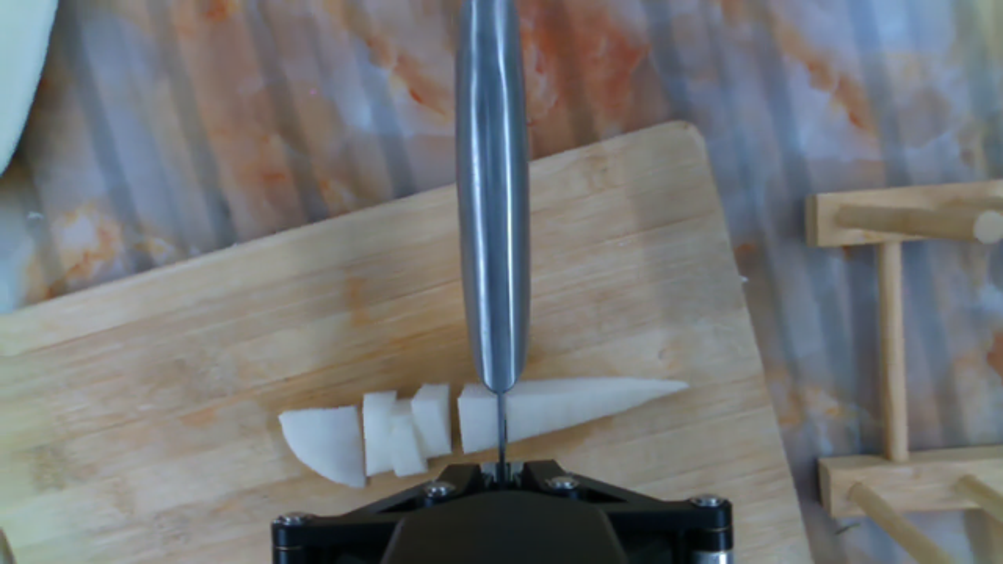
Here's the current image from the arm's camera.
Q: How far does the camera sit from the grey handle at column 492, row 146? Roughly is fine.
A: Roughly 6 inches
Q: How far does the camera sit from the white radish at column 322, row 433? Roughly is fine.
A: Roughly 12 inches
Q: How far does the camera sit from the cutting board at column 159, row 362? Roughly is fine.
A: Roughly 12 inches
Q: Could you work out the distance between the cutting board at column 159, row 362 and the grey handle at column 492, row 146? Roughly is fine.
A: Roughly 8 inches
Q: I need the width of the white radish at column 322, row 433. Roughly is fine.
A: Roughly 1 inch
